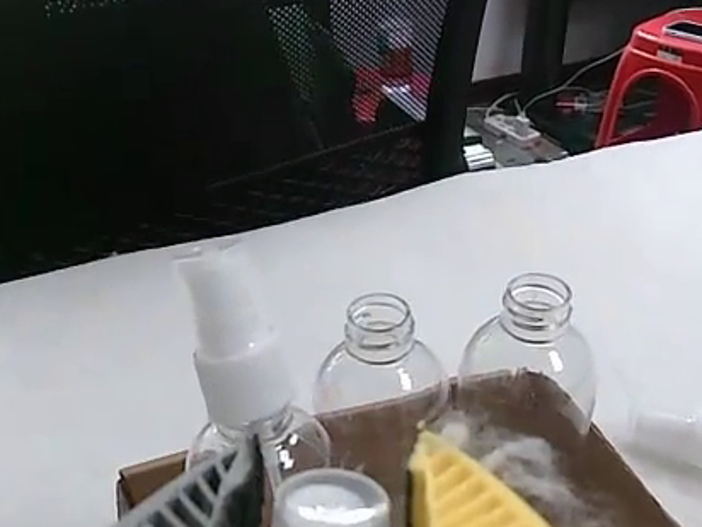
Compare the spot at pixel 9,84 with the spot at pixel 113,444: which one is closer to the camera? Tell me briefly.

That's the spot at pixel 113,444.

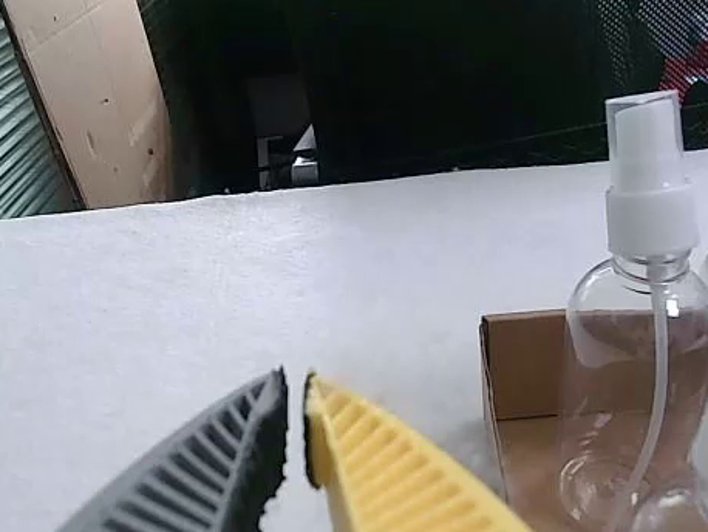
Compare the spot at pixel 495,57 with the spot at pixel 365,337: which one is closer to the camera? Tell me briefly.

That's the spot at pixel 365,337.

